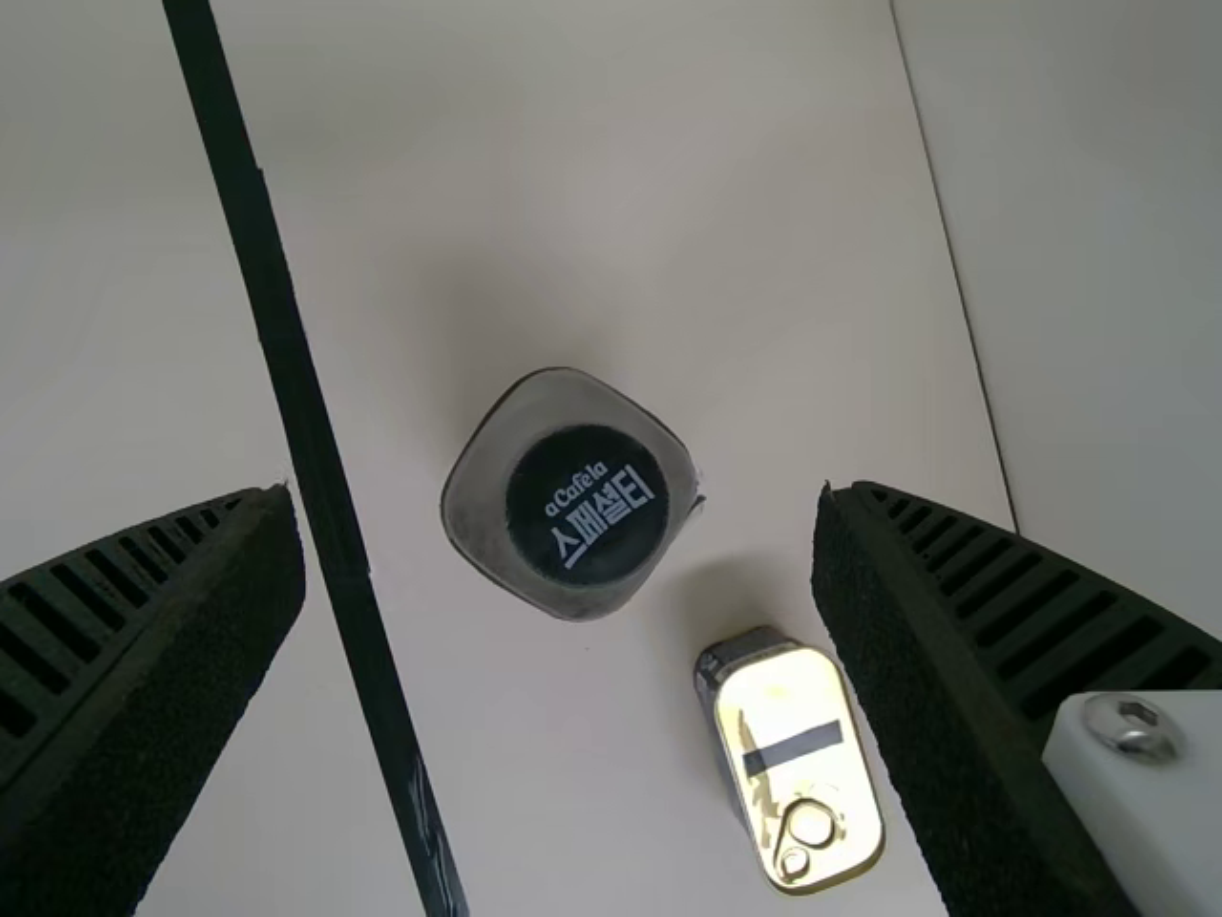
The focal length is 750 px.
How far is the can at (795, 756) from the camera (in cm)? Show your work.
True size ≈ 5.7 cm
Edge pixels: (726, 779), (857, 737)
Size in pixels = √((857 - 726)² + (779 - 737)²) = 138 px
Depth = focal length × true size / size in pixels = 750 × 5.7 / 138 = 31.0 cm
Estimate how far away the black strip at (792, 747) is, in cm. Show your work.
True size ≈ 4.3 cm
Edge pixels: (744, 767), (840, 729)
Size in pixels = √((840 - 744)² + (767 - 729)²) = 103 px
Depth = focal length × true size / size in pixels = 750 × 4.3 / 103 = 31.3 cm
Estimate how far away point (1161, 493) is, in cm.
28.5
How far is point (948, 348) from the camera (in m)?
0.362
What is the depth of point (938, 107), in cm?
34.7
